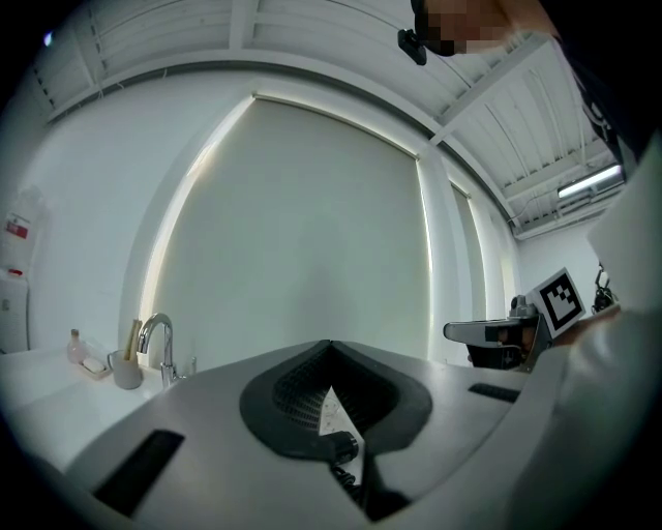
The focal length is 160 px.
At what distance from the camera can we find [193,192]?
571mm

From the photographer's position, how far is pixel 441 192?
1.044 m

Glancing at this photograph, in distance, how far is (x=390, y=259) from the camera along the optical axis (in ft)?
2.922

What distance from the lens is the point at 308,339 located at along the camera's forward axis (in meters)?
0.638

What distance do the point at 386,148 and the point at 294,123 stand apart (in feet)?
2.679

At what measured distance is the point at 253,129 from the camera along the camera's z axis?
2.469 ft

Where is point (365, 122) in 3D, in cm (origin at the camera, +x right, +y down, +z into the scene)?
(29.8, -123.2, 106.0)

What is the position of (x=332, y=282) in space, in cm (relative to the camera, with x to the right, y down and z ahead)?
(0.6, 8.2, 73.3)

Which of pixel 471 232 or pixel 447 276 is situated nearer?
pixel 447 276

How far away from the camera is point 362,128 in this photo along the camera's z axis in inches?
43.04

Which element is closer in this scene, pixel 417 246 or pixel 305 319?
pixel 305 319

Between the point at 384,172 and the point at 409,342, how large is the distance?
119.7 cm

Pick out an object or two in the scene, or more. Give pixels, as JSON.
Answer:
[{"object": "faucet", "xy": [168, 371]}]

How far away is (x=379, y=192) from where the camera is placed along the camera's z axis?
986 mm

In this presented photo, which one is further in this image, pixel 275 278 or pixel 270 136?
pixel 270 136

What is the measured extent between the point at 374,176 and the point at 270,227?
2.690 feet

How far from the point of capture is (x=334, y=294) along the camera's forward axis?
28.49 inches

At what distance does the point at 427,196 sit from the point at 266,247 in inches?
52.03
